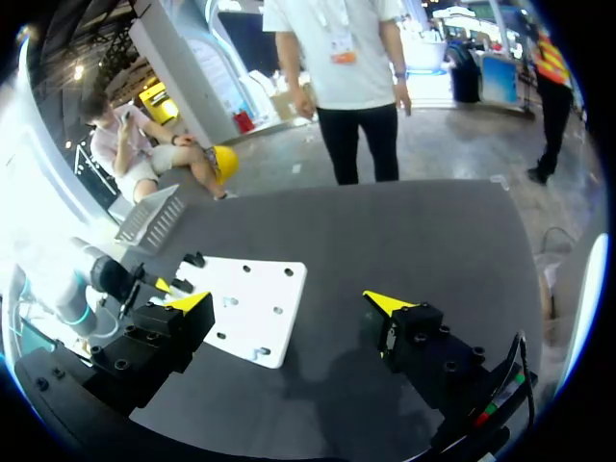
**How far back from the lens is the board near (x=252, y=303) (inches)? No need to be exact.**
11 in.

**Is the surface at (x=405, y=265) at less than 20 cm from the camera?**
No.

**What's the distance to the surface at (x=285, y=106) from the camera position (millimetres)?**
2660 mm.

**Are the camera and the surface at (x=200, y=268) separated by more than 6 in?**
Yes.

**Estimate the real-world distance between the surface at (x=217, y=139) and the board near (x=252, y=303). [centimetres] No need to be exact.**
327 cm.

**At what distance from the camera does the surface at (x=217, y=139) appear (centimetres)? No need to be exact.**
292 cm.

